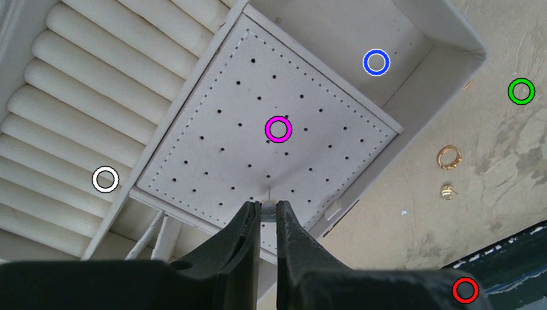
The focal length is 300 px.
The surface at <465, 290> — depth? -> 33 mm
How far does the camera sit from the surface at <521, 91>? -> 231 mm
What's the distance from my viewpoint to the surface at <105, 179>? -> 161 mm
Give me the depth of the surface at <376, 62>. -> 170 mm
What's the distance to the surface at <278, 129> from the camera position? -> 150 mm
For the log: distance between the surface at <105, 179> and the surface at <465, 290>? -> 169 mm
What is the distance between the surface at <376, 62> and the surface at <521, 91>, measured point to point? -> 154 mm
